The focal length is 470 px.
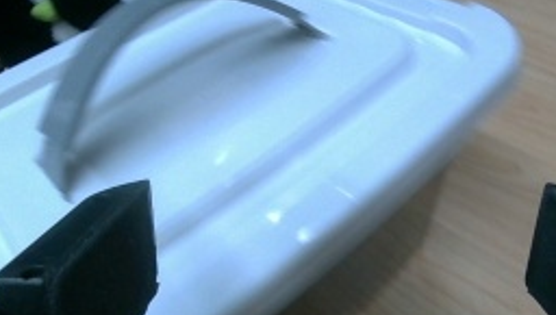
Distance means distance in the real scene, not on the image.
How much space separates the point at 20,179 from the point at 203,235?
8.1 centimetres

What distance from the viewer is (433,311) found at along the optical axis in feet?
0.81

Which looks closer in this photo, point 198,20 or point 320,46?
point 320,46

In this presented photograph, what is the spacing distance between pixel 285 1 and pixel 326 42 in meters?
0.05

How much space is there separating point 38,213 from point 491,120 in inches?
12.01

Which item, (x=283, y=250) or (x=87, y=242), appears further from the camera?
(x=283, y=250)

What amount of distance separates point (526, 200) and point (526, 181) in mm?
16

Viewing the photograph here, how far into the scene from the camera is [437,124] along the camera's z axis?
16.6 centimetres

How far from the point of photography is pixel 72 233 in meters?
0.07

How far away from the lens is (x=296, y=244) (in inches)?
5.59

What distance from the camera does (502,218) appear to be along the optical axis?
11.21 inches

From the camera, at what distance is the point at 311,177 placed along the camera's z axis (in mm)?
160

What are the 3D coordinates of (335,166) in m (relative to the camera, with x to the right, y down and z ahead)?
(0.020, 0.003, 0.161)

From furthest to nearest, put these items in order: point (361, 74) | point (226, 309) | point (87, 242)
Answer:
point (361, 74) > point (226, 309) > point (87, 242)

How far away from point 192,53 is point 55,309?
17.8 centimetres

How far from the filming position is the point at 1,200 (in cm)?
17.5

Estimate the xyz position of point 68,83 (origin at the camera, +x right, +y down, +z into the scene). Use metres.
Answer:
(-0.073, -0.026, 0.168)

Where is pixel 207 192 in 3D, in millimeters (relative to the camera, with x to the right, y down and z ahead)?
(-24, 12, 164)

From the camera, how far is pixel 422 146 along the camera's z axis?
161 mm

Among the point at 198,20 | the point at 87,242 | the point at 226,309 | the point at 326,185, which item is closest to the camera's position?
the point at 87,242

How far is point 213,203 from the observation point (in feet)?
0.53

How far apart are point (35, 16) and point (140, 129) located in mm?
223

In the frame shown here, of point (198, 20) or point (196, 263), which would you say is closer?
point (196, 263)
